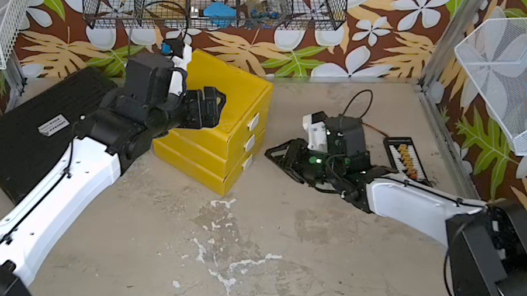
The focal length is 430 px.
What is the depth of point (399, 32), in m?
1.153
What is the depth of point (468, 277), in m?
0.486
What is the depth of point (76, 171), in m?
0.515
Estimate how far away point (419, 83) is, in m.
1.263
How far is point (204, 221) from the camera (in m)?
0.959
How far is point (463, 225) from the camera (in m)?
0.489
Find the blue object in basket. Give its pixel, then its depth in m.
(221, 15), 0.957 m
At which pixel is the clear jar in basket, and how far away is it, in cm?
(267, 4), 99.5 cm
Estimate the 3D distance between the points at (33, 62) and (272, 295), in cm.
89.0
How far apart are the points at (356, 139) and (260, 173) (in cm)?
33.5
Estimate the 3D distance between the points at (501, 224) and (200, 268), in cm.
55.4
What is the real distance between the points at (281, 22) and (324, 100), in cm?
33.7
